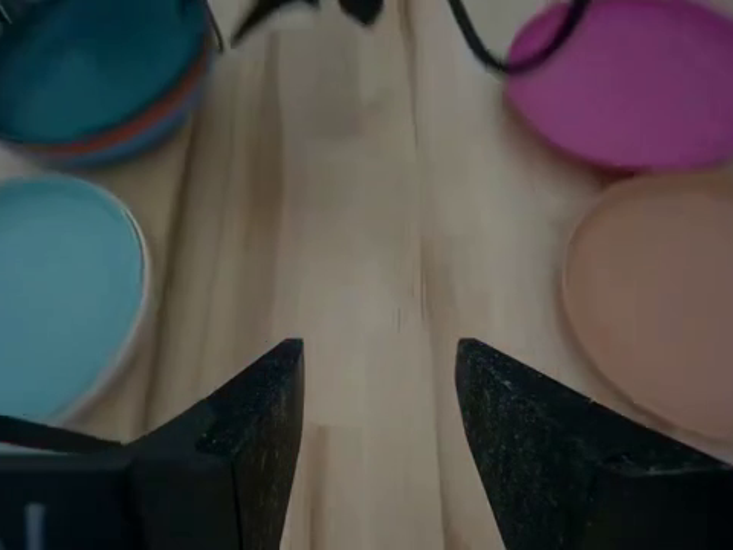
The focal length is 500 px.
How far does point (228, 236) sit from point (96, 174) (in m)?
0.111

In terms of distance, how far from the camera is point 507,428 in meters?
0.082

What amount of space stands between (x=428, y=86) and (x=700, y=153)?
221 mm

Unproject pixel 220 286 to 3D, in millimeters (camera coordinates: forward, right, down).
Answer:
(369, -111, 9)

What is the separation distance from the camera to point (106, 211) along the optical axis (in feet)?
1.049

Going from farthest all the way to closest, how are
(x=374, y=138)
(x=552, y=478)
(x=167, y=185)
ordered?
1. (x=374, y=138)
2. (x=167, y=185)
3. (x=552, y=478)

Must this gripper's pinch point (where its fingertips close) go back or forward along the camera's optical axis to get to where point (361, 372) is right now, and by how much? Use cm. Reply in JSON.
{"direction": "forward", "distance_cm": 22.3}

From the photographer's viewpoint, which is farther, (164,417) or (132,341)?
(164,417)

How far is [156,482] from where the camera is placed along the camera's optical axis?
38mm

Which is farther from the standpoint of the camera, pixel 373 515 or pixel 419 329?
pixel 419 329

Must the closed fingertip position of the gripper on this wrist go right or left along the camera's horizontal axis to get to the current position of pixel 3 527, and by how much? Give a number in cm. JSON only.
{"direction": "left", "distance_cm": 3.1}

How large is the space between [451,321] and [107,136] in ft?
0.905

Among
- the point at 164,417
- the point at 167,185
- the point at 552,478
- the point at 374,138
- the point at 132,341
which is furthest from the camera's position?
the point at 374,138

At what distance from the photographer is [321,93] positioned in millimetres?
454

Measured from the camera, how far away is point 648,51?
0.440 metres

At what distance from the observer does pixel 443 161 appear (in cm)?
40.8

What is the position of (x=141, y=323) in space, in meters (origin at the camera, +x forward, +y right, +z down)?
(0.292, -0.137, 0.029)

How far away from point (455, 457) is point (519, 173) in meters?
0.224

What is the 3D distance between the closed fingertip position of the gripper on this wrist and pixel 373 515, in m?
0.221

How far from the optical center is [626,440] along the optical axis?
0.064 m

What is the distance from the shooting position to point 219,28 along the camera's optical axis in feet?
1.670

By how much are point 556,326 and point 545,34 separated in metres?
0.272

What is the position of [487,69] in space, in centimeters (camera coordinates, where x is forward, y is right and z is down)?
(45.1, 10.9, -18.5)

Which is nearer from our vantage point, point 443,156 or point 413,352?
point 413,352

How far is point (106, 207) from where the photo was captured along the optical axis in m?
0.320

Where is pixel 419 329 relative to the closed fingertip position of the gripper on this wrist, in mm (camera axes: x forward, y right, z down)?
(234, 31, 17)

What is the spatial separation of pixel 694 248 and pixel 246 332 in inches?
12.69
